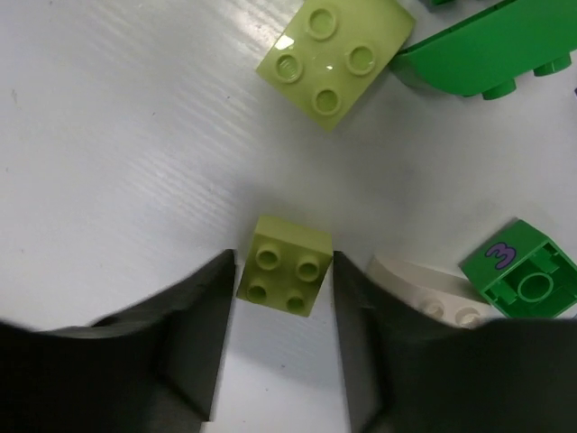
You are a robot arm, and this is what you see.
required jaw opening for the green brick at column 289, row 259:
3.0 cm.
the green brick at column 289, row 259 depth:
13.6 cm.
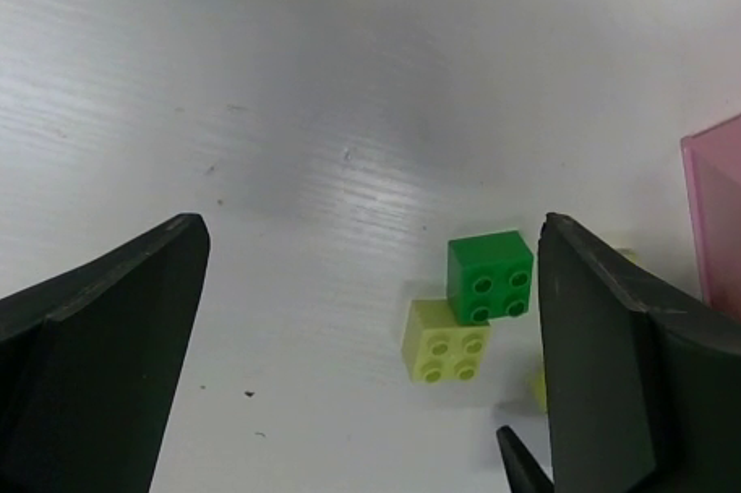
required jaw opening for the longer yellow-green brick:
3.7 cm.
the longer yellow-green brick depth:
27.5 cm.
